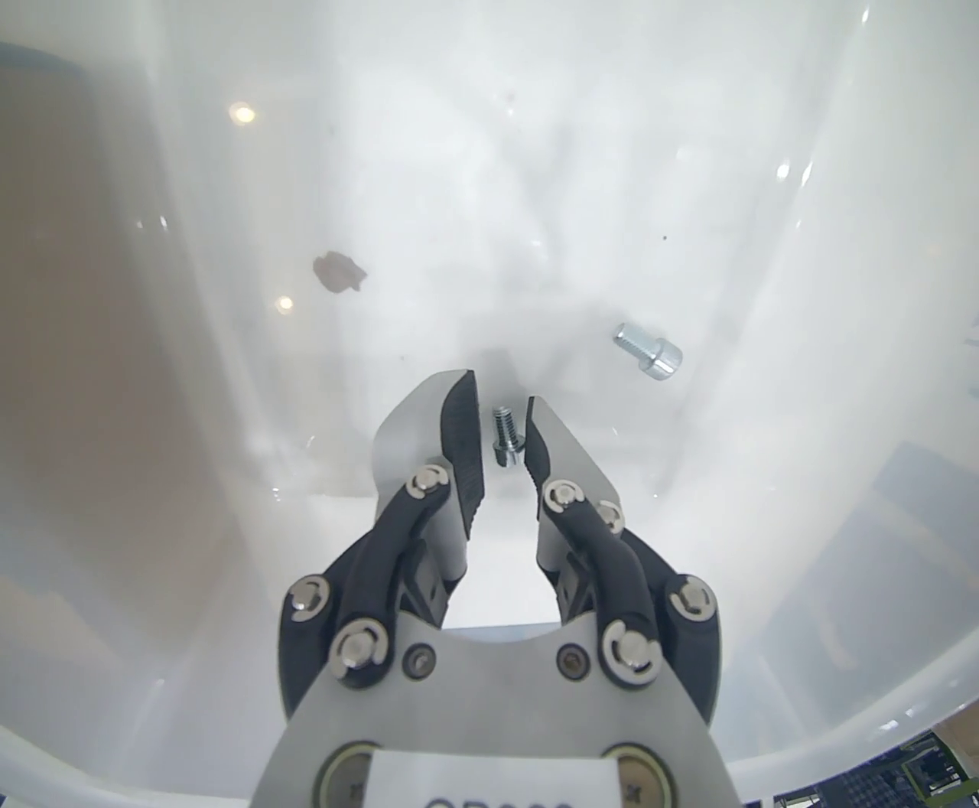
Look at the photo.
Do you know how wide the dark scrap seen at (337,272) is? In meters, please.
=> approx. 0.014 m
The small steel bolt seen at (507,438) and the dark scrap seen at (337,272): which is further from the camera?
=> the small steel bolt
